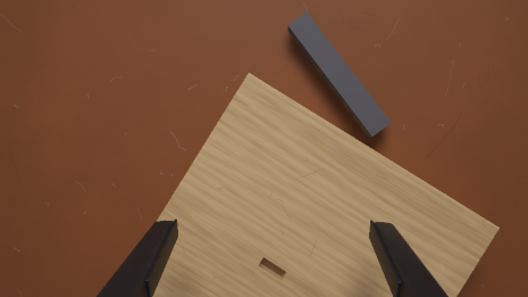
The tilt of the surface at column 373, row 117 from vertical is 90°.
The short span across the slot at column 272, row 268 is 0.4 centimeters.
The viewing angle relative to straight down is 4°.
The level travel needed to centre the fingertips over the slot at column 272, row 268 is 2.2 centimeters.
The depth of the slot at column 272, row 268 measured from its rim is 0.4 centimeters.
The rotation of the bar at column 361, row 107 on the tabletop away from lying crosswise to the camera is 53°.
